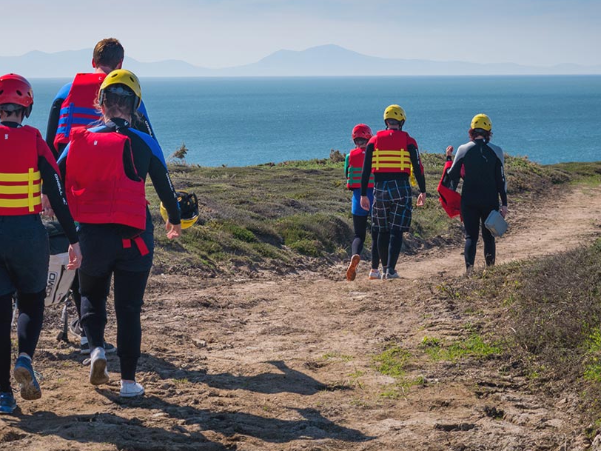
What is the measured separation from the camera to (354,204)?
12174 mm

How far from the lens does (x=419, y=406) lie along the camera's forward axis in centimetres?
620

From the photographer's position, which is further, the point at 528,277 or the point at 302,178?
the point at 302,178

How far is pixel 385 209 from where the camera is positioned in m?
11.7

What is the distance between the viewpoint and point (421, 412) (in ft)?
19.9

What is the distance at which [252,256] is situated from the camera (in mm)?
13669

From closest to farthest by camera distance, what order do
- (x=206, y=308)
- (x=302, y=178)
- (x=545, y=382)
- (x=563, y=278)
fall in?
(x=545, y=382), (x=563, y=278), (x=206, y=308), (x=302, y=178)

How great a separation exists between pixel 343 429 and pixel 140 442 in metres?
1.43

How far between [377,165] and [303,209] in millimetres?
6867

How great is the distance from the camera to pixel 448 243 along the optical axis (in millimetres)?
16432

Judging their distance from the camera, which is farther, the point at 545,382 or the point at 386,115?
the point at 386,115

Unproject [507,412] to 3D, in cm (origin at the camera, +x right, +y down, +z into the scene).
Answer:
(157, 141, 600)

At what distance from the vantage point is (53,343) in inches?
311

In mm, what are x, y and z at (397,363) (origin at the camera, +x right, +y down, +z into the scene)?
(916, 1296, 7497)

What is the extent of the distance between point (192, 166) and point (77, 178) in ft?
84.1

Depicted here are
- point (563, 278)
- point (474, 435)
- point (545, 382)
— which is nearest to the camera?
point (474, 435)

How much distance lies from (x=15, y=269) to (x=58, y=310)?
11.5ft

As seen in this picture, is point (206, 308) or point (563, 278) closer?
point (563, 278)

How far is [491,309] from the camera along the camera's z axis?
351 inches

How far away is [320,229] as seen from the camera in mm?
15685

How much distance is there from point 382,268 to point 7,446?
25.4 ft

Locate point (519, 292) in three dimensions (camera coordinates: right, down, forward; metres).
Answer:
(2.44, 0.74, 8.81)

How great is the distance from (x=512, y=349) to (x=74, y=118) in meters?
4.47
